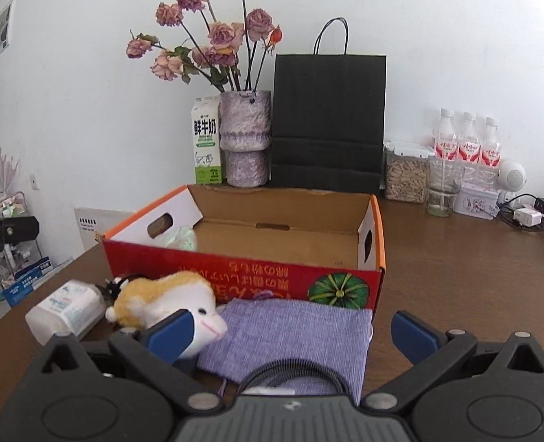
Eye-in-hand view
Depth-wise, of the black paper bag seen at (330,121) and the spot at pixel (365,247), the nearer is the spot at pixel (365,247).
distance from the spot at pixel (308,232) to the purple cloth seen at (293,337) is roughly 26.4 cm
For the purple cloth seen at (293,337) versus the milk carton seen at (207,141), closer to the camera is the purple cloth.
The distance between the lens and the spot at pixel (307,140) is 67.1 cm.
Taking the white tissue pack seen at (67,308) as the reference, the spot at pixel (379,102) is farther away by 32.1 cm.
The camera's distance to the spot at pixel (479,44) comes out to 53.1 cm.
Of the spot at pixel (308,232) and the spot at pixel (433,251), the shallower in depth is the spot at pixel (433,251).
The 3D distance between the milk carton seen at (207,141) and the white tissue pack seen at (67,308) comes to 59.1 cm.
